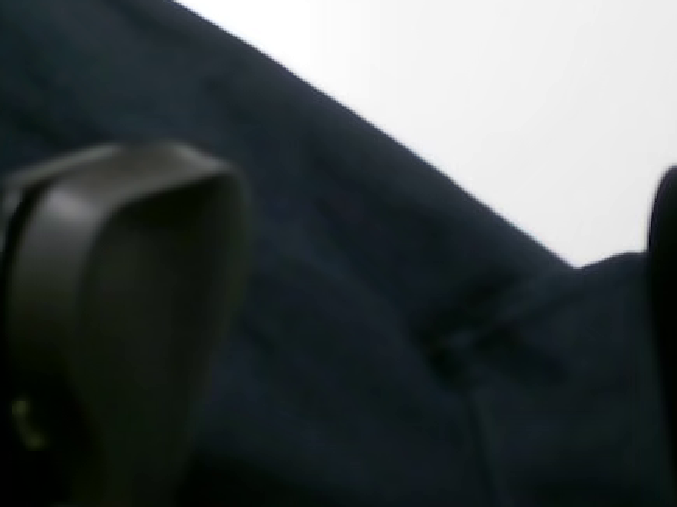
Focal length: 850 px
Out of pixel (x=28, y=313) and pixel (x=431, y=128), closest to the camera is pixel (x=28, y=313).
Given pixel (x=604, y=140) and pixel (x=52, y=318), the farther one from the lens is pixel (x=604, y=140).
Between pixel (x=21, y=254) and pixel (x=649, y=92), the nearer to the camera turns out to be pixel (x=21, y=254).
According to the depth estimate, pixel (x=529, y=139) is 294 millimeters from the camera.
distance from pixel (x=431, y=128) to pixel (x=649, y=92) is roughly 90 millimeters
